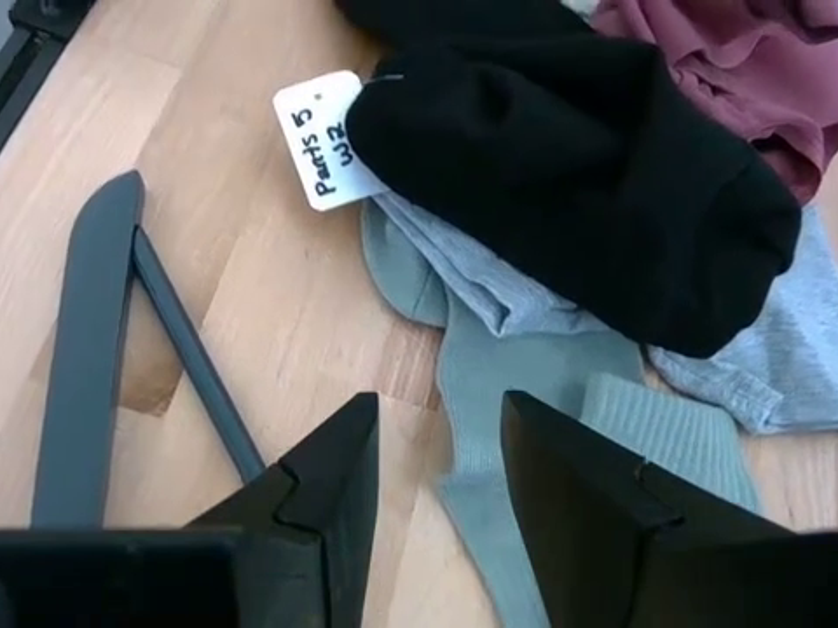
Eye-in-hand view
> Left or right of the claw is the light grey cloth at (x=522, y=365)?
Right.
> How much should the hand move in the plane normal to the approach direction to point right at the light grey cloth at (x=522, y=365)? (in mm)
Right: 45 mm / down: 41 mm.
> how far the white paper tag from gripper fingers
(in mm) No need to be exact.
143 mm.
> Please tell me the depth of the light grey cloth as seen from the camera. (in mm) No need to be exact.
224 mm.
